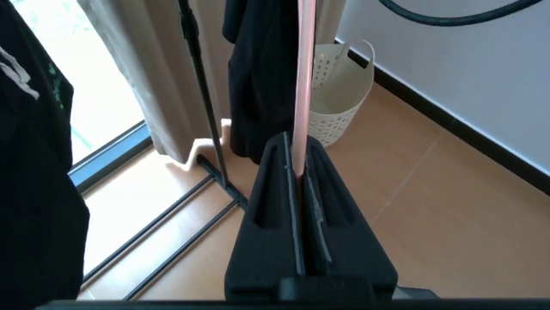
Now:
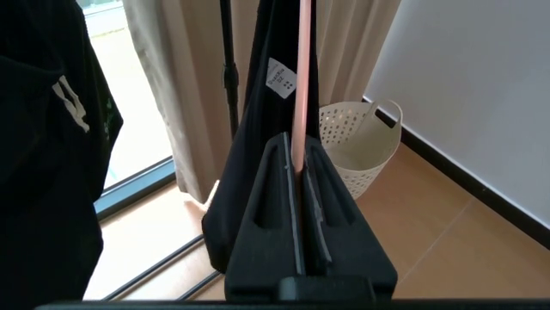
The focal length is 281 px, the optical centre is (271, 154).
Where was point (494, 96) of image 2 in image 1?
[463, 26]
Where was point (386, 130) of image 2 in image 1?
[359, 71]
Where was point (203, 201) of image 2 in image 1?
[184, 162]
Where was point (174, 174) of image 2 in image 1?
[149, 137]
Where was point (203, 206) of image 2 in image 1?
[184, 166]
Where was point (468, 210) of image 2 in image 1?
[439, 142]
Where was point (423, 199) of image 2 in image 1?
[397, 136]
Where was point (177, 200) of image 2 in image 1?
[158, 163]
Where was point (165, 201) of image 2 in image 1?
[146, 165]
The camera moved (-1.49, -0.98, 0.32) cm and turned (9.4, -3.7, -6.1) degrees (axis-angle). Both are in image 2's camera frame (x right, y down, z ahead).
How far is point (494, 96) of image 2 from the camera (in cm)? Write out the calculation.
In image 1: (463, 26)
Lens distortion: small
With the camera's turn undone = (463, 26) rotated by (-9.4, 3.7, 6.1) degrees = (490, 95)
Shift in x = 490 - 494 = -4 px, too small to triangulate
Depth by eye ~ 108.3 cm
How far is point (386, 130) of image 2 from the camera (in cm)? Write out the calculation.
In image 1: (359, 71)
Lens distortion: small
With the camera's turn undone = (359, 71) rotated by (-9.4, 3.7, 6.1) degrees = (382, 128)
Shift in x = 382 - 386 = -4 px, too small to triangulate
Depth by eye ~ 118.6 cm
